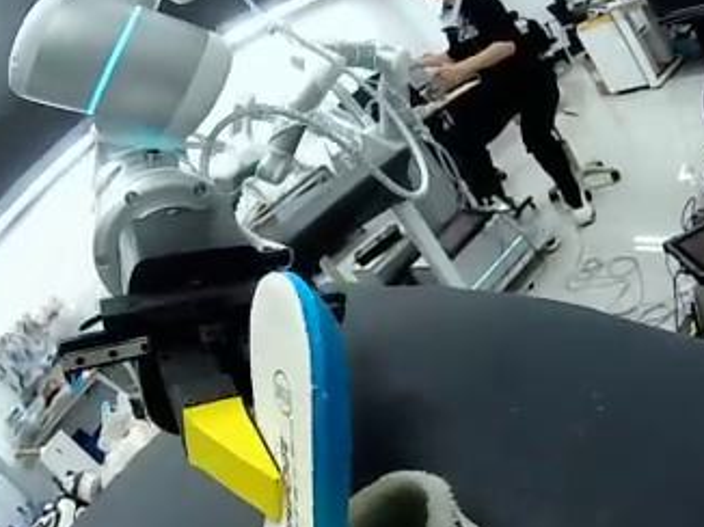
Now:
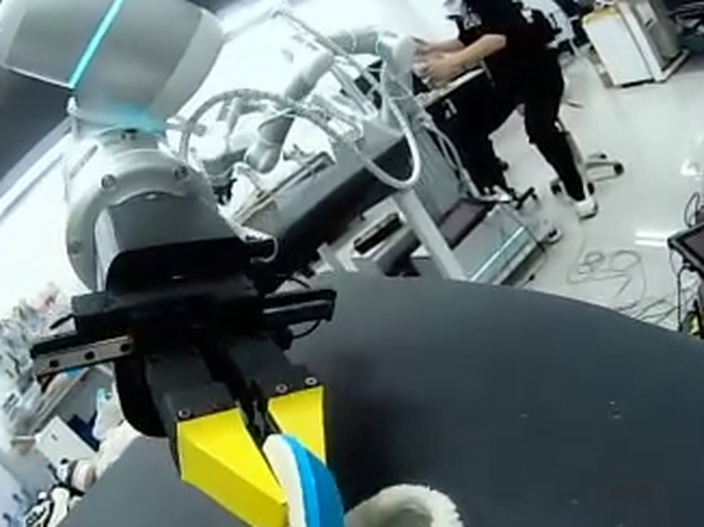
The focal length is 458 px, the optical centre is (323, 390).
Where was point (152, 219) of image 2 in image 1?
[172, 231]
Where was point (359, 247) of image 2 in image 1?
[360, 259]
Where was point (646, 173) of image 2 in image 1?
[643, 179]
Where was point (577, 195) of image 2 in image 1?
[575, 203]
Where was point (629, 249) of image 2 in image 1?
[627, 255]
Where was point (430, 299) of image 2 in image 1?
[436, 303]
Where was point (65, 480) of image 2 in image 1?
[71, 491]
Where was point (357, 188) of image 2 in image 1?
[358, 201]
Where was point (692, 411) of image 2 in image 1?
[675, 400]
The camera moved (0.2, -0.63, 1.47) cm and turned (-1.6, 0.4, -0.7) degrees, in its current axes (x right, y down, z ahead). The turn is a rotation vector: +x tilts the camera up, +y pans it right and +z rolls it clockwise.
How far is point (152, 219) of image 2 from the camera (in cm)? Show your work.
In image 1: (172, 231)
Lens distortion: too large to triangulate
Depth ≈ 19.2 cm
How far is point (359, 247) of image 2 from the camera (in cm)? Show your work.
In image 1: (360, 259)
Lens distortion: small
Without the rotation = (360, 259) rotated by (1.6, -0.4, 0.7) degrees = (359, 246)
Shift in y = 246 - 247 = -1 px, too small to triangulate
Depth ≈ 213.3 cm
